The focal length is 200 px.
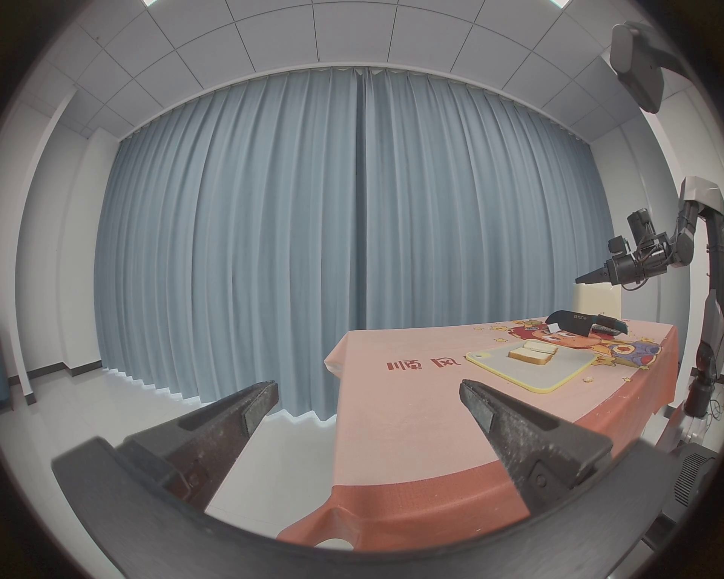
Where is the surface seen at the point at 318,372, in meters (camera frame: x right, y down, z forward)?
(-0.254, 0.519, 1.132)

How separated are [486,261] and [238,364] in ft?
5.841

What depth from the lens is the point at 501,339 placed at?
1.545 feet

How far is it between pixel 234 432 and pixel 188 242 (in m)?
1.577

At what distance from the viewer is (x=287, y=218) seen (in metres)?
1.118

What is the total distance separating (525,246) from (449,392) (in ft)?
4.986

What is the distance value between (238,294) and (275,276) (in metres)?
0.280

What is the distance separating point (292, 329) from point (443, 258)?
1.040 metres

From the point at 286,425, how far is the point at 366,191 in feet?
5.174

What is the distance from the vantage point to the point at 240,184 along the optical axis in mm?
1103

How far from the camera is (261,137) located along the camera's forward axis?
43.64 inches

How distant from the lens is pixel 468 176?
117.2cm

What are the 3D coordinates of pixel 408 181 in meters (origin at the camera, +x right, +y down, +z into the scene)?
(0.315, -0.692, 1.171)

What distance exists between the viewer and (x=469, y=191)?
1173 mm

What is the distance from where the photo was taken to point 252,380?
1.163m

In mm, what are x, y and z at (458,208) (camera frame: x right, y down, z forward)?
(647, -522, 1164)

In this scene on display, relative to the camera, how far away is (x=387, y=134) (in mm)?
1152

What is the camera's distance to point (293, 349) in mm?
1142
